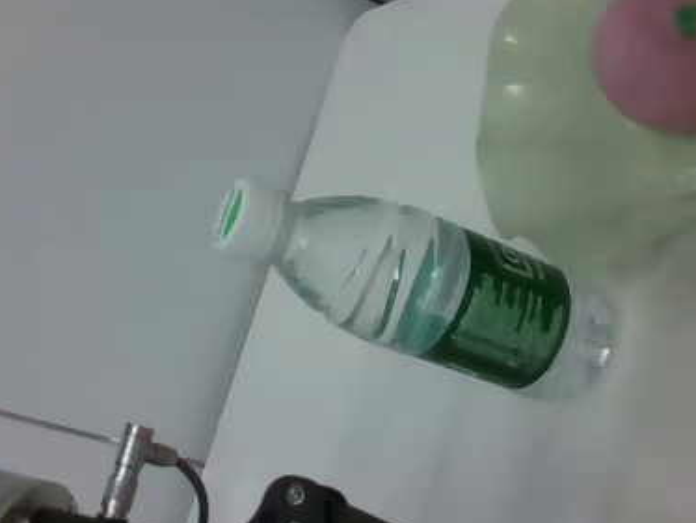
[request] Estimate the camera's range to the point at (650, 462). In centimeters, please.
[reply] 44.7 cm
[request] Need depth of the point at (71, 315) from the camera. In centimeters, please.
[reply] 83.4 cm
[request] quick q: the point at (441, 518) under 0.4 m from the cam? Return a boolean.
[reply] False
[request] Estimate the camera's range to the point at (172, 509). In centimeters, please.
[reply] 87.6 cm
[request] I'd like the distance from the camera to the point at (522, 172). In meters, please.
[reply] 0.512 m
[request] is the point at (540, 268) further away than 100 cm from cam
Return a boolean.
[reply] False
